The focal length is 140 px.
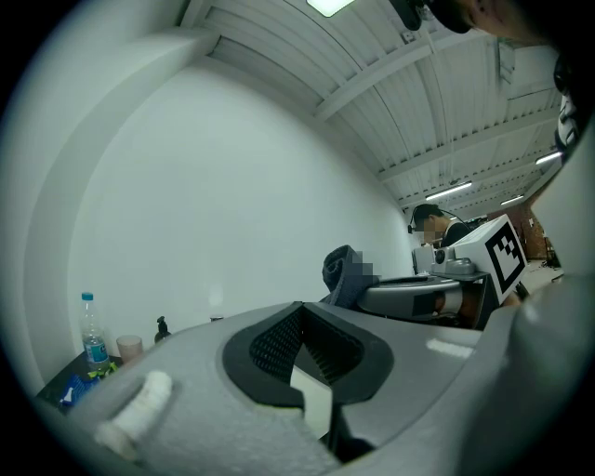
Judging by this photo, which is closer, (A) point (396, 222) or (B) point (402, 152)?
(B) point (402, 152)

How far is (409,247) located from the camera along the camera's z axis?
120.63 inches

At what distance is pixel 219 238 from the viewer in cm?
47.7

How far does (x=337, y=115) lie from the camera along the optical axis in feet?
4.605

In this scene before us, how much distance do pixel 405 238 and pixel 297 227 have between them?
339.2 cm

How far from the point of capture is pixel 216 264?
449 mm

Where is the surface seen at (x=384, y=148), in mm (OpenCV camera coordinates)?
(1383, -1428, 1858)

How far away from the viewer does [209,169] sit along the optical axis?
49.5 cm

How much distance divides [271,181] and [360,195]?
1.131 metres

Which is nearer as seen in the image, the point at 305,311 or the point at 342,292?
the point at 305,311

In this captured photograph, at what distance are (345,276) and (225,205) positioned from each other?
53.9 cm

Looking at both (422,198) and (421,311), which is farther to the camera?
(422,198)

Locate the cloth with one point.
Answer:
(342, 274)

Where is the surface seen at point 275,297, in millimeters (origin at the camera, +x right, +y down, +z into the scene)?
(-100, 265, 563)

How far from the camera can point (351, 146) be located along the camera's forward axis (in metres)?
1.796

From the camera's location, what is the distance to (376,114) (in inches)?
52.68

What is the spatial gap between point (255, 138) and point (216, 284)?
770mm

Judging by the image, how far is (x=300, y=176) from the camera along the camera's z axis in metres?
0.860
